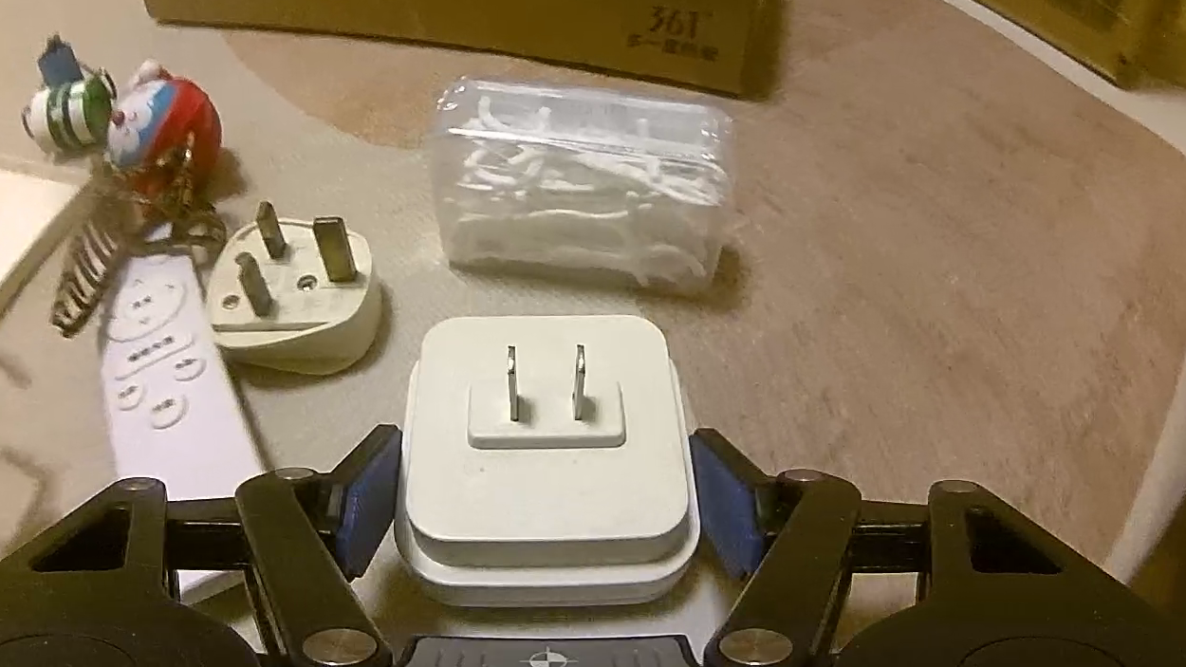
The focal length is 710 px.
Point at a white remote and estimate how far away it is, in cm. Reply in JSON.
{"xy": [176, 422], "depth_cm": 16.5}
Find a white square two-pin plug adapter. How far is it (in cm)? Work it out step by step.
Location: (546, 453)
Opposite edges: (402, 460), (690, 460)
Size in the image = 690 - 402 = 288 px
True size ≈ 5.1 cm
Distance = focal length × true size / size in the image = 710 × 5.1 / 288 = 12.6 cm
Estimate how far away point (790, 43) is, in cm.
32.4
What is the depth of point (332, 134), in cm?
27.5
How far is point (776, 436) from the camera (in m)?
0.182
